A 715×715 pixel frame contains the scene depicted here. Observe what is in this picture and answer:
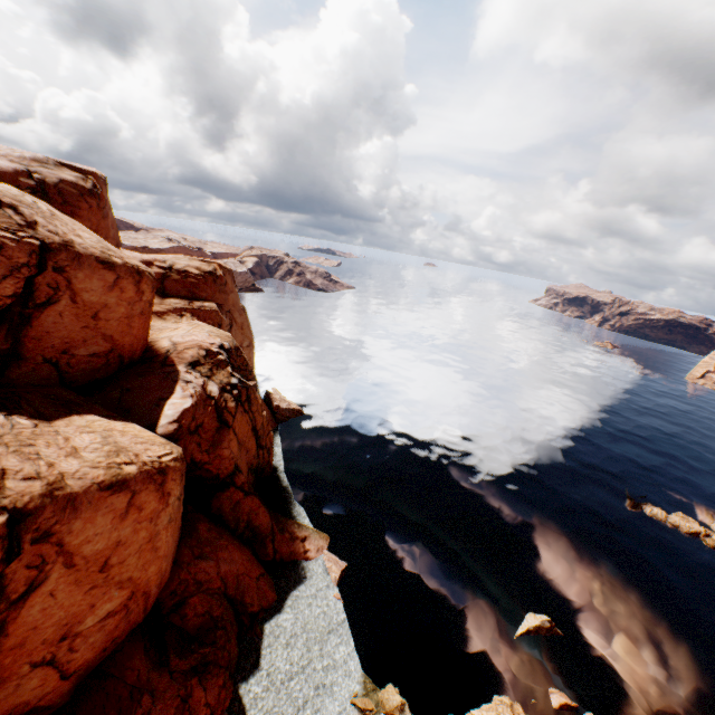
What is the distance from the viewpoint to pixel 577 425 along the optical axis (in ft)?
214

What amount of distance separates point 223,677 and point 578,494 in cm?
4415

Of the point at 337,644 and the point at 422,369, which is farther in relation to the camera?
the point at 422,369

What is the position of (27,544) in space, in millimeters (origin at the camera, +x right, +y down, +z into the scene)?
(-12914, 7320, 13984)

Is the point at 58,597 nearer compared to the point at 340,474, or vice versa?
the point at 58,597

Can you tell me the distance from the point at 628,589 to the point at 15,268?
53.3 metres

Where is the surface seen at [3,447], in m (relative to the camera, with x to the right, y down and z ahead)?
(-14.86, 3.78, 15.02)

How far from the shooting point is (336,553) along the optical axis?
31969 millimetres

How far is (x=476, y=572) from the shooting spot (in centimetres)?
3238

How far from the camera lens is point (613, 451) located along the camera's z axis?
57.8 meters

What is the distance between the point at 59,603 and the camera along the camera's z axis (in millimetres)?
15547

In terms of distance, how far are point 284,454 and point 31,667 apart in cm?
2923

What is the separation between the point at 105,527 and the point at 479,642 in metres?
26.7

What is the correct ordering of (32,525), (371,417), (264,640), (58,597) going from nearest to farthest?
1. (32,525)
2. (58,597)
3. (264,640)
4. (371,417)

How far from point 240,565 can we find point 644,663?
3132cm

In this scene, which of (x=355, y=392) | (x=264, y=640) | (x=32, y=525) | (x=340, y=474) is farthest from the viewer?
(x=355, y=392)

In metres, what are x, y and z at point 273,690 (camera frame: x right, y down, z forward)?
(-4.91, 19.41, 20.81)

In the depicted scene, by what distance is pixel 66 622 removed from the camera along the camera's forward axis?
15.9 metres

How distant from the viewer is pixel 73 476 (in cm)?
1602

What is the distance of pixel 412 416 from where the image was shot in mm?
58438

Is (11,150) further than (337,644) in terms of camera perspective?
Yes

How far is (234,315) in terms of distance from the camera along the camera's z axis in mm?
52406

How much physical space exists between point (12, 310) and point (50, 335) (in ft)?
7.89
